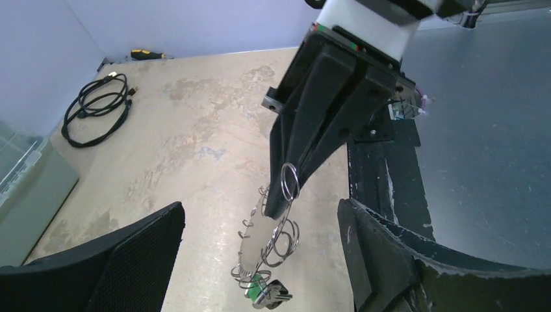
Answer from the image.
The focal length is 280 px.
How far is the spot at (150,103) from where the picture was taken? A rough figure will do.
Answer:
about 69 centimetres
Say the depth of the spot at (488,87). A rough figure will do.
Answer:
about 54 centimetres
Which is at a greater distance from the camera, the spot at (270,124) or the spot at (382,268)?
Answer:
the spot at (270,124)
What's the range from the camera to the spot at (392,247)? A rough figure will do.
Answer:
about 9 centimetres
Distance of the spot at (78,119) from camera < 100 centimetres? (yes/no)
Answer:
yes
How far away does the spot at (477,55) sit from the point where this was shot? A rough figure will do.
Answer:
about 60 centimetres
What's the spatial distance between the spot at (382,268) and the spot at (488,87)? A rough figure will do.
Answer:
about 61 centimetres
